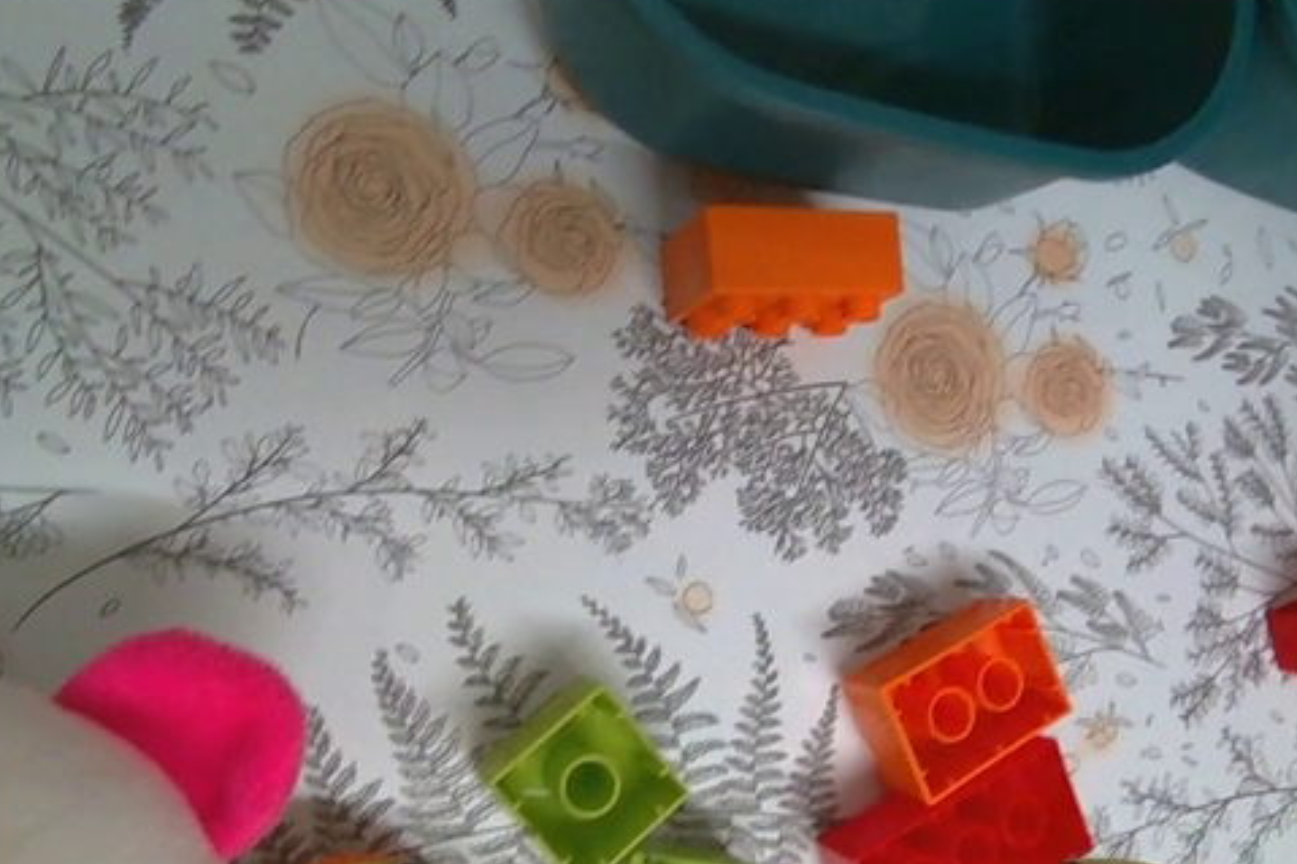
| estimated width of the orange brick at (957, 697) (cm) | 3.6 |
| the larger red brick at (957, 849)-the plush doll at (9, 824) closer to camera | plush doll |
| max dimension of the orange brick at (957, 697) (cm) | 5.2 |
